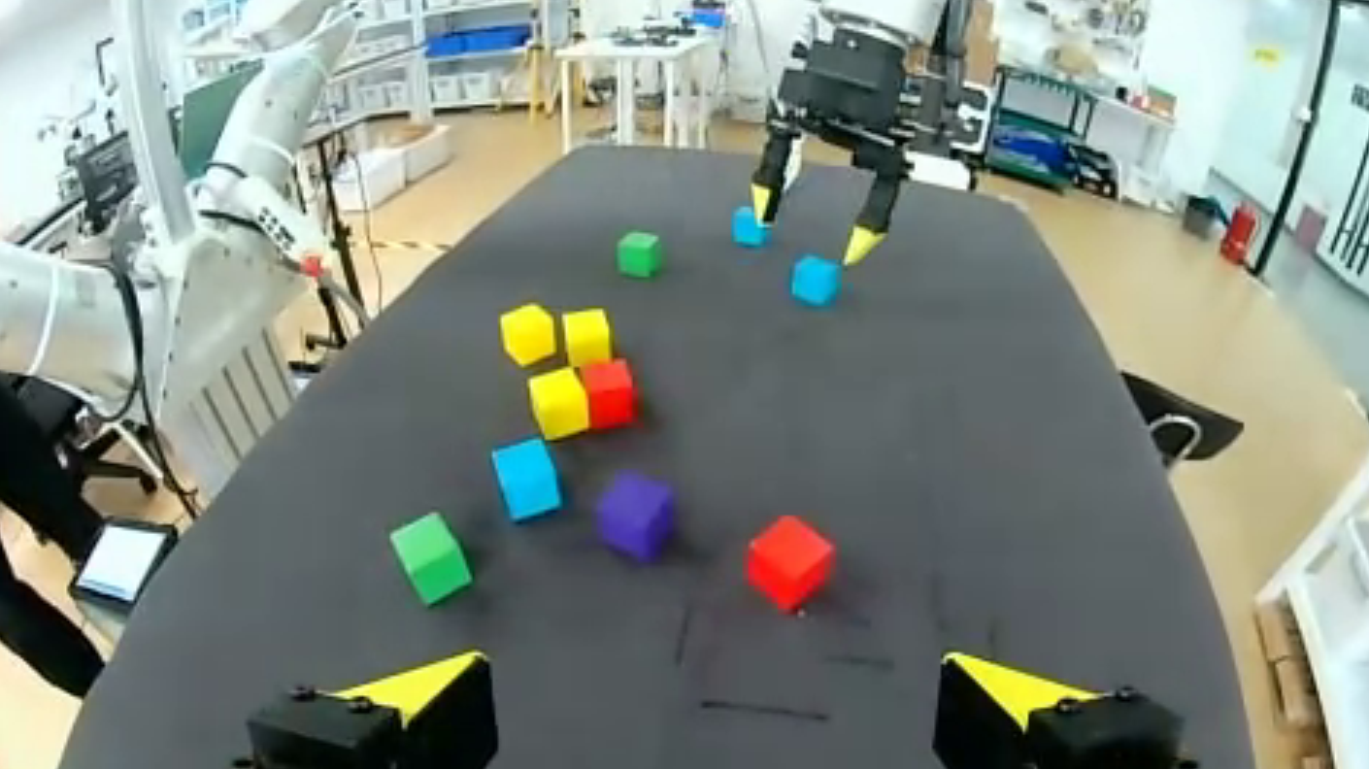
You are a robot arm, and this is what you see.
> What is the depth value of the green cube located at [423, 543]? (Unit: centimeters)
27.5
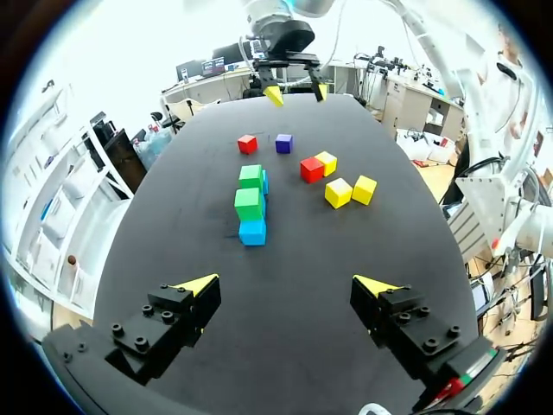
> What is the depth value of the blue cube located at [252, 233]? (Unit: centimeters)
22.7
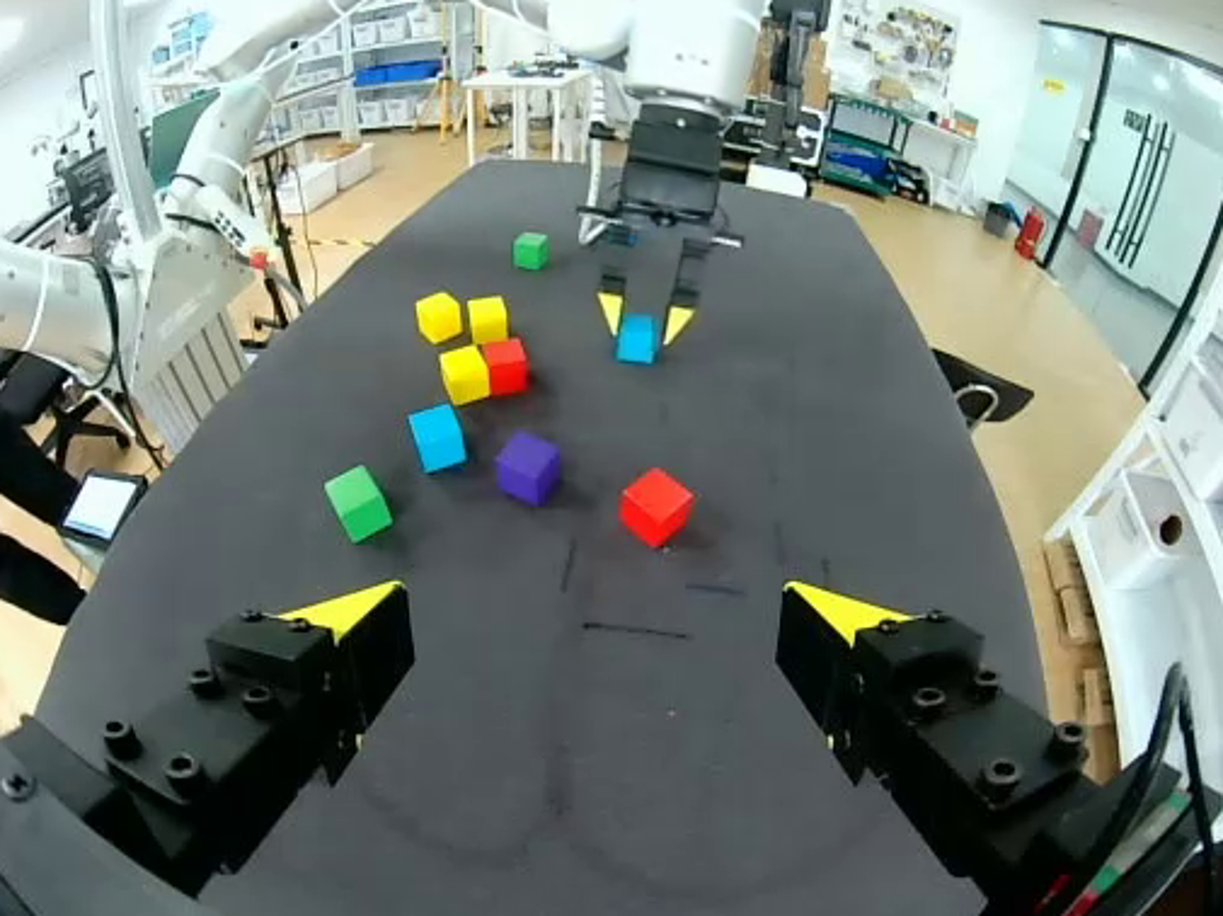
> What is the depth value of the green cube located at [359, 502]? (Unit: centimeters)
27.0
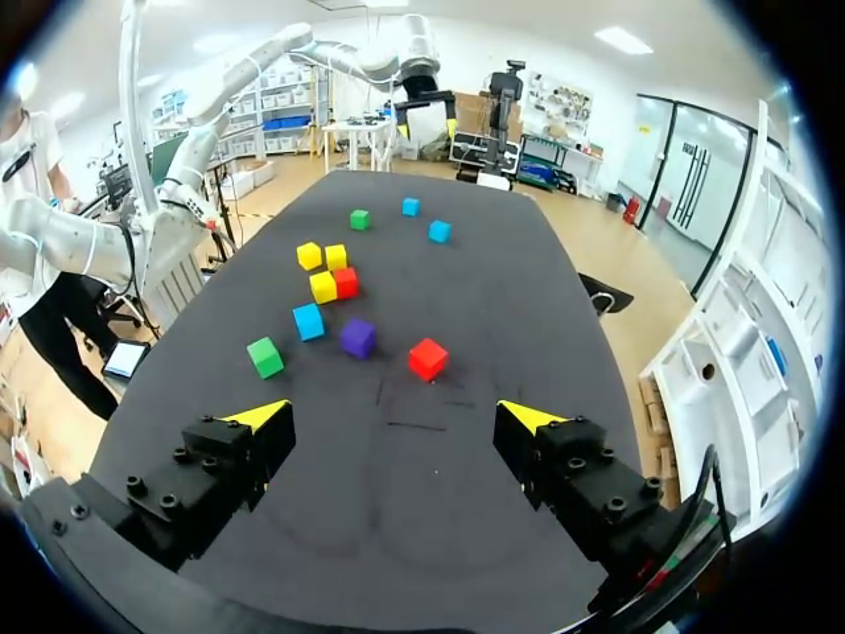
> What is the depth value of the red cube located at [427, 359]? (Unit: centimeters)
29.0
